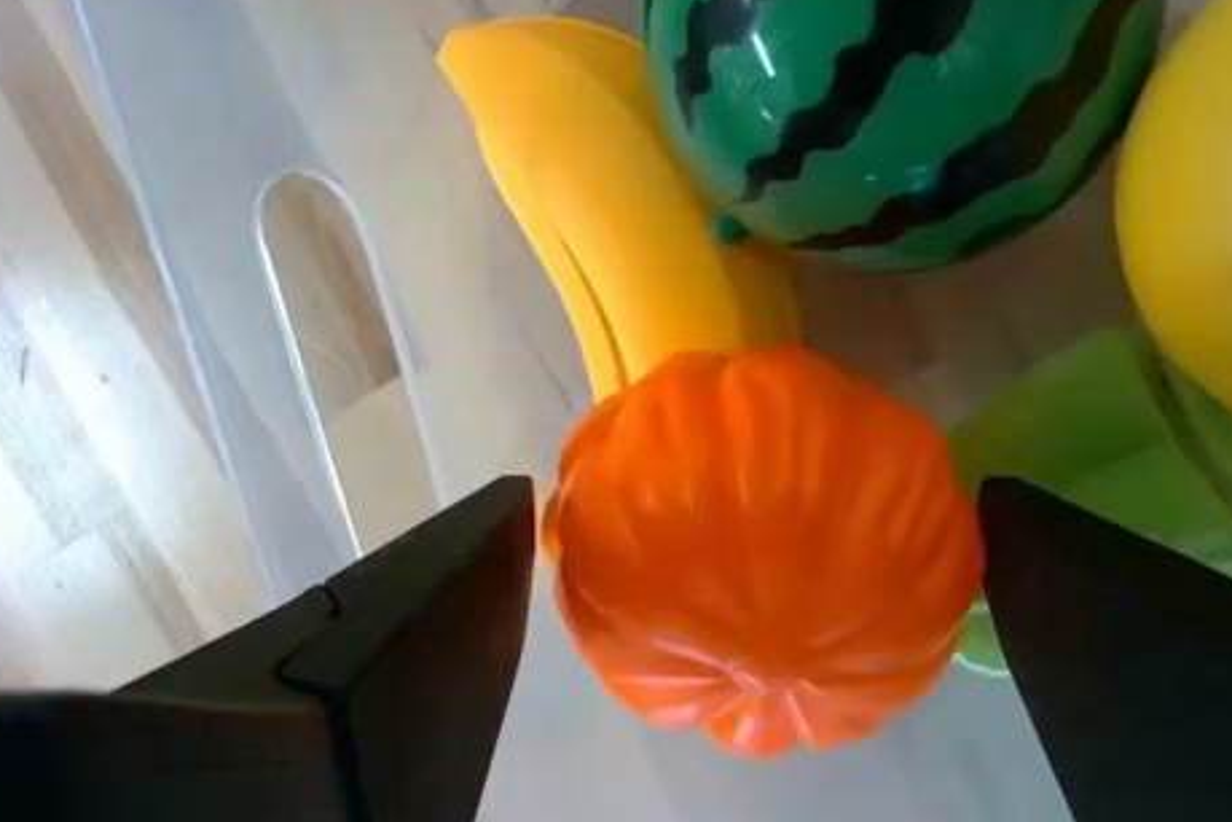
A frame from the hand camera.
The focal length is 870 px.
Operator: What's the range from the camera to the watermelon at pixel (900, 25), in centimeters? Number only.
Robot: 8.8
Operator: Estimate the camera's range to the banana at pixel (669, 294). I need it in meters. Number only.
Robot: 0.121
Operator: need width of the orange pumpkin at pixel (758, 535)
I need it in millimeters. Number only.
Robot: 49
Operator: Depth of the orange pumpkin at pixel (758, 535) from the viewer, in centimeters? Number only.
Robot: 9.5
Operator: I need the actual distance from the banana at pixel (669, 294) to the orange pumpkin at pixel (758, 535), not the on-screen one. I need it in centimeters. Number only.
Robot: 4.0
